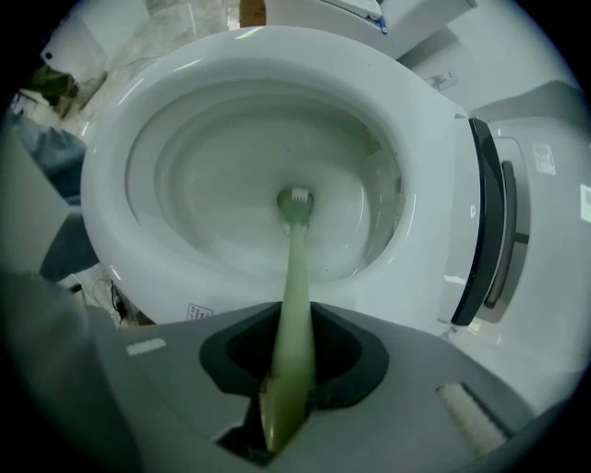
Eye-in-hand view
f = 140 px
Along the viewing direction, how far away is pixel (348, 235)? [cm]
I'd estimate 29.2 centimeters.
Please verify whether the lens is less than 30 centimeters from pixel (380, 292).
Yes
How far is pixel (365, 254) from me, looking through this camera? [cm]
26.0 centimeters.
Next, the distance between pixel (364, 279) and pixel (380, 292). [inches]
roughly 0.9 inches
